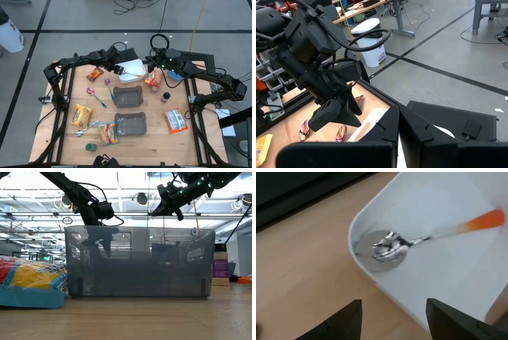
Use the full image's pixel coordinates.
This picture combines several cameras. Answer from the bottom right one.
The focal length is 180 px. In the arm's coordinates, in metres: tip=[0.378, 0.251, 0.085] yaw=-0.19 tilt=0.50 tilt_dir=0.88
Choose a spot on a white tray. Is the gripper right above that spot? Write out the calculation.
White tray: pixel (485, 287)
Where the gripper would land: (366, 297)
Gap right in the picture ≈ 0.143 m
Gap up in the picture ≈ 0.010 m
Picture right, in the arm's axes = (cos(yaw), sin(yaw)) = (cos(-0.19), sin(-0.19)) = (0.982, -0.189)
Picture up, in the arm's axes = (-sin(yaw), cos(yaw)) = (0.189, 0.982)
Move = gap right × picture right + gap up × picture up = 0.143 × (0.982, -0.189) + 0.010 × (0.189, 0.982) = (0.142, -0.017) m
Goal = tip + move = (0.378, 0.251) + (0.142, -0.017) = (0.520, 0.234) m
Length of the move = √(0.142² + (-0.017)²) = 0.143 m
Lined up (within 0.02 m)? 0.143 ≥ 0.02, so no
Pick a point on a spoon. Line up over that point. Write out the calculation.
Spoon: pixel (430, 237)
Where the gripper would land: (366, 297)
Gap right in the picture ≈ 0.072 m
Gap up in the picture ≈ 0.068 m
Picture right, in the arm's axes = (cos(yaw), sin(yaw)) = (cos(-0.19), sin(-0.19)) = (0.982, -0.189)
Picture up, in the arm's axes = (-sin(yaw), cos(yaw)) = (0.189, 0.982)
Move = gap right × picture right + gap up × picture up = 0.072 × (0.982, -0.189) + 0.068 × (0.189, 0.982) = (0.084, 0.053) m
Goal = tip + move = (0.378, 0.251) + (0.084, 0.053) = (0.462, 0.304) m
Length of the move = √(0.084² + 0.053²) = 0.099 m
Lined up to begin with (within 0.02 m)? 0.099 ≥ 0.02, so no
